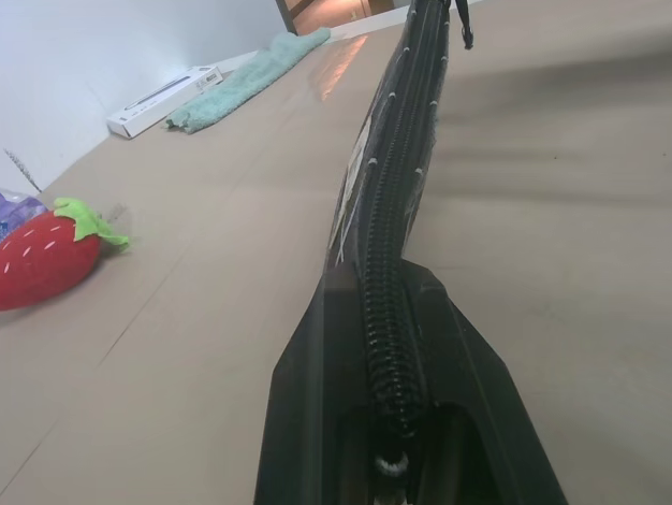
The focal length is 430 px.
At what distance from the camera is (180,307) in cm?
26.7

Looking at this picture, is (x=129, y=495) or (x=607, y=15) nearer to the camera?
(x=129, y=495)

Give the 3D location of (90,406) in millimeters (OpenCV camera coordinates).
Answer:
(-137, 86, 229)

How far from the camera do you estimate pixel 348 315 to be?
0.069 m

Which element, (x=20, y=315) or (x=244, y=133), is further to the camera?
(x=244, y=133)

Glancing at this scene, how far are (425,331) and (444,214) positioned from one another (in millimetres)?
190

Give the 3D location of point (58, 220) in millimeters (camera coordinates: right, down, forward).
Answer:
(-218, -25, 323)

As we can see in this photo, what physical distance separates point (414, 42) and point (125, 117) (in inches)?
24.43

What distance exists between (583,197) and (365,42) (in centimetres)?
44.0

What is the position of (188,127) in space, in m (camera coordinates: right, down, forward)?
(-0.189, -0.160, 0.530)

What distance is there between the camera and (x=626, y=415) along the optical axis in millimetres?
140

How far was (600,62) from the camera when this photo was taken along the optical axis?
31.4 centimetres

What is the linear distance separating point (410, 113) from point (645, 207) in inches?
6.28

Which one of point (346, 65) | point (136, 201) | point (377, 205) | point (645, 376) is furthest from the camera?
point (346, 65)

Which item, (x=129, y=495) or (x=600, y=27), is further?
(x=600, y=27)

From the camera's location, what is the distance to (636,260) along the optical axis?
181 millimetres

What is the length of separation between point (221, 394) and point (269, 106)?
384mm

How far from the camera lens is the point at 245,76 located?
58.4 centimetres

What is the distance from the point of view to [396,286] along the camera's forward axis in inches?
2.83

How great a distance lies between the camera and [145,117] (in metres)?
0.615

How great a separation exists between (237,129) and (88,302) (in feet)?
0.838

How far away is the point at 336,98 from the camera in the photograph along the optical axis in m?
0.446

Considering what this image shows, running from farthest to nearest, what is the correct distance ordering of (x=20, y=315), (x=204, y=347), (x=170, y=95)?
(x=170, y=95) > (x=20, y=315) > (x=204, y=347)
